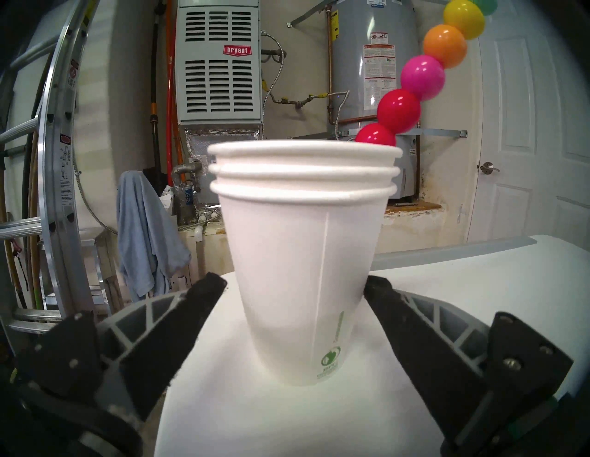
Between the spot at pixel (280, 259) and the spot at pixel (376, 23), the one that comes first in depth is the spot at pixel (280, 259).
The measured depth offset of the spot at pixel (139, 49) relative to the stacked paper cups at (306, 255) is 35.2 inches.
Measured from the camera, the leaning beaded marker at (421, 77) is 2.7 inches away.
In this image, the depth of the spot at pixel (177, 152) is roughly 48.5 inches.
